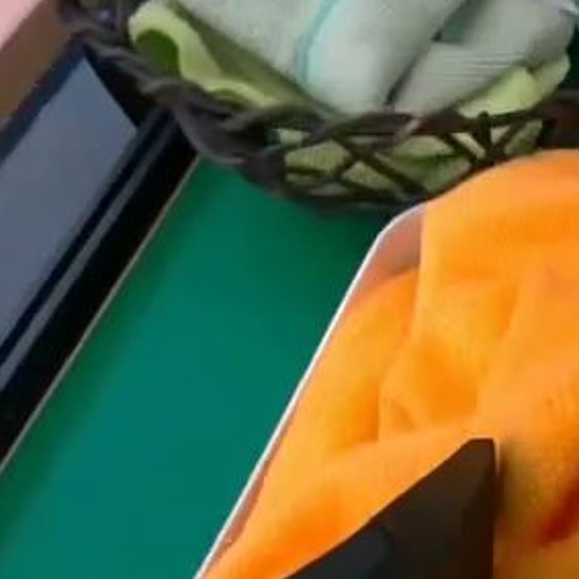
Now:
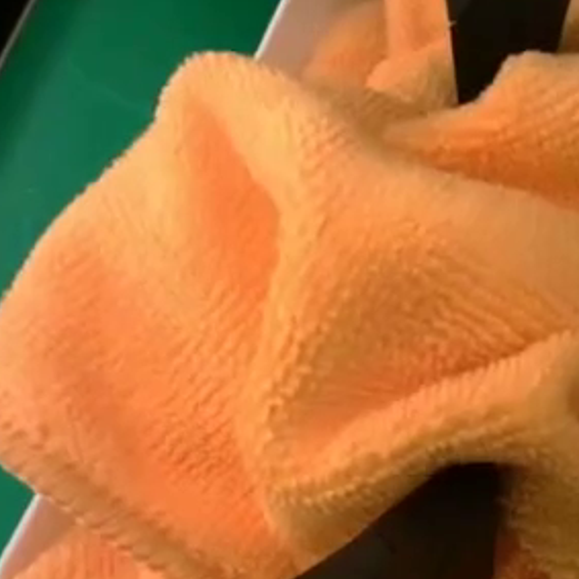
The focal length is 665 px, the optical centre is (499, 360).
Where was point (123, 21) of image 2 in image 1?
[217, 264]
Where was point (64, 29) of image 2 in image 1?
[171, 269]
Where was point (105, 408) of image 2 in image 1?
out of view
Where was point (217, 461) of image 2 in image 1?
out of view
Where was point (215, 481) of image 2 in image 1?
out of view
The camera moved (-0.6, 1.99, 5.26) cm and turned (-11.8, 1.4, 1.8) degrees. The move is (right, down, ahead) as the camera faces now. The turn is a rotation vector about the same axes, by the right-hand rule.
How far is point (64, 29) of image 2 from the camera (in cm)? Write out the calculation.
Match in image 1: (171, 269)
Lens distortion: too large to triangulate
Estimated depth: about 23.3 cm
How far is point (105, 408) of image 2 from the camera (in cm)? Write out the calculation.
Match in image 1: out of view, so can't triangulate
Estimated depth: about 9.7 cm
